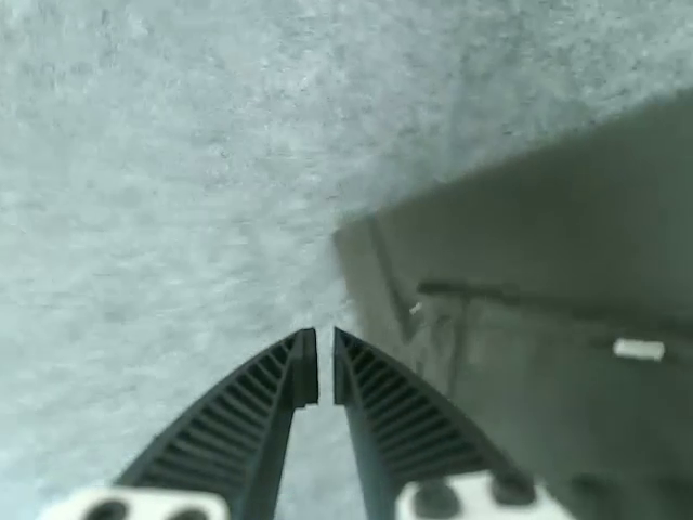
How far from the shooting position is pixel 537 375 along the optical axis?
0.20 meters

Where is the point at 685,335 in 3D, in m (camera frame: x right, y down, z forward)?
(0.128, 0.028, 0.184)

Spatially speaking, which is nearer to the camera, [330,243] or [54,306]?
[330,243]

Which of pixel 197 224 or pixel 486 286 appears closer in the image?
pixel 486 286

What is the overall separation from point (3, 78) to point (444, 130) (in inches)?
9.11

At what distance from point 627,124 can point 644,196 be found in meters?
0.03

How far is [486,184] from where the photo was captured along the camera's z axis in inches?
7.95

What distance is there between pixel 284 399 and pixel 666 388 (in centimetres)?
15.6

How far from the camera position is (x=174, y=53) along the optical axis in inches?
9.26

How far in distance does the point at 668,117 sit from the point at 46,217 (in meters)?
0.28

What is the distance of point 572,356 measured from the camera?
0.633 feet

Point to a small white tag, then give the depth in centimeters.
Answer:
[639,349], 18.8 centimeters

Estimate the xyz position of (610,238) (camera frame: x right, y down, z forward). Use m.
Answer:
(0.103, -0.009, 0.191)

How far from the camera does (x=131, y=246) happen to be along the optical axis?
0.24 meters

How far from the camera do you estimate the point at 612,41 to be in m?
0.19

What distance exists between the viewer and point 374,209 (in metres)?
0.21

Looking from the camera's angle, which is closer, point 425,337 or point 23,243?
point 425,337

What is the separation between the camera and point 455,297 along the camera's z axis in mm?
203
